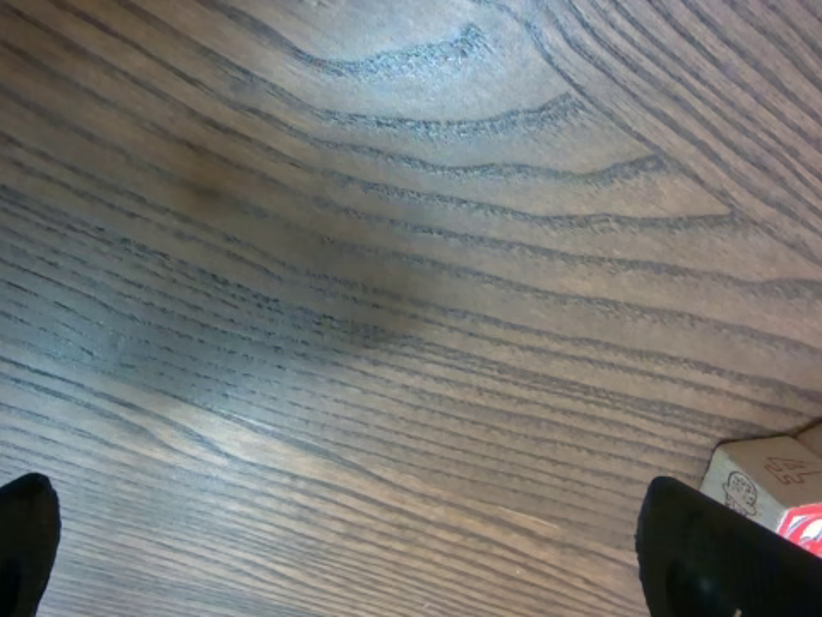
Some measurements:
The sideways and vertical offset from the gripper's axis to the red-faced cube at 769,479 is 0.144 m right and 0.059 m down.
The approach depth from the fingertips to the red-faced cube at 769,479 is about 0.069 m.
